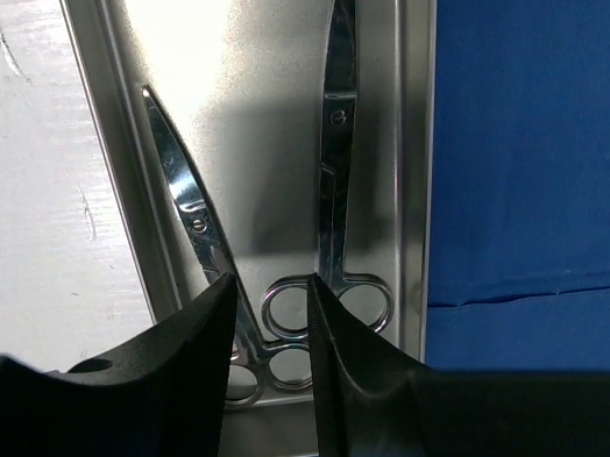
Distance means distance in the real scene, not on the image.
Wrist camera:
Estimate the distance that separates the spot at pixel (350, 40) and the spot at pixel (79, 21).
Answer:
around 78 mm
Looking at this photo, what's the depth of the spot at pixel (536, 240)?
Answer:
around 173 mm
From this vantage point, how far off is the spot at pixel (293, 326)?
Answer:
around 183 mm
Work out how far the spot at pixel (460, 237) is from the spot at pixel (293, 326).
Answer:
around 73 mm
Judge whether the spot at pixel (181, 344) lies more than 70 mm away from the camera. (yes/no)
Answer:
yes
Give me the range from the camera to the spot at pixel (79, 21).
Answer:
around 123 mm
